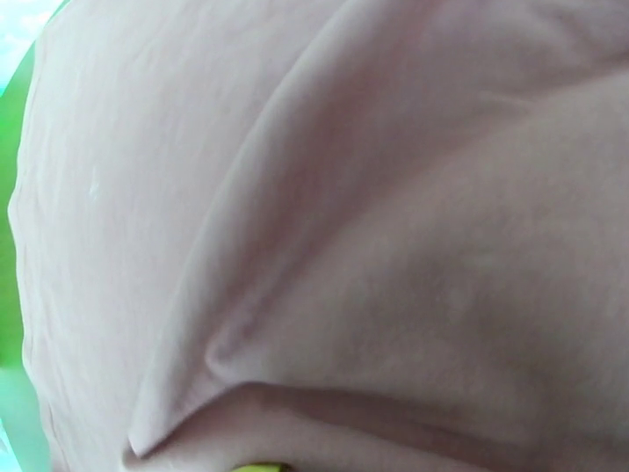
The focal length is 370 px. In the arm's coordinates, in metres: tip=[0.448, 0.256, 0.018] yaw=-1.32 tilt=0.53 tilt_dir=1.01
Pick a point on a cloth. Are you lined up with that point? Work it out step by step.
Cloth: at (347, 235)
Going straight down, the gripper lands at: (357, 451)
Offset right in the picture ≈ 0.000 m
Offset up in the picture ≈ 0.059 m
Picture right, in the arm's axes = (cos(yaw), sin(yaw)) = (cos(-1.32), sin(-1.32)) = (0.248, -0.969)
Picture up, in the arm's axes = (-sin(yaw), cos(yaw)) = (0.969, 0.248)
Move = offset right × picture right + offset up × picture up = 0.000 × (0.248, -0.969) + 0.059 × (0.969, 0.248) = (0.057, 0.015) m
New position = tip + move = (0.448, 0.256) + (0.057, 0.015) = (0.505, 0.271) m
Length of the move = √(0.057² + 0.015²) = 0.059 m
Lined up (within 0.02 m)? 0.059 ≥ 0.02, so no
